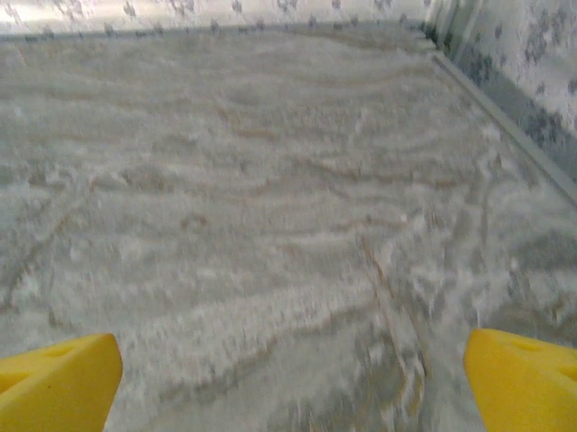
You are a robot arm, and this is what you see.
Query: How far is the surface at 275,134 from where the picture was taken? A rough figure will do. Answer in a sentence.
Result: The camera is 26 cm from the surface at 275,134.
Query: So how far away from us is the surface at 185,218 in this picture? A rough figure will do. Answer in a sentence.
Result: It's about 21 cm away.
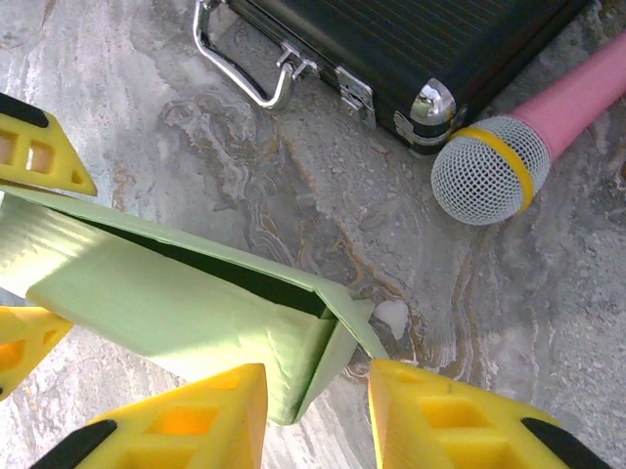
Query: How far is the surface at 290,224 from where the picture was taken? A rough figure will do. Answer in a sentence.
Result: The camera is 24 cm from the surface at 290,224.
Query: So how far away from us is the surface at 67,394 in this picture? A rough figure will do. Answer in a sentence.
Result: It's about 25 cm away.
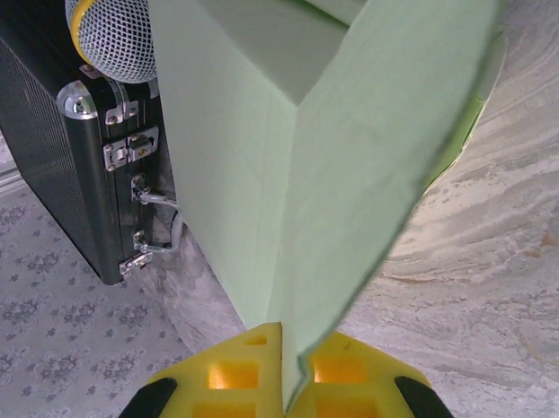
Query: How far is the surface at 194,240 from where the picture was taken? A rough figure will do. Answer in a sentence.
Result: The camera is 33 cm from the surface at 194,240.
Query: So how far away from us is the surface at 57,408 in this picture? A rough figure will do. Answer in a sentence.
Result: It's about 53 cm away.
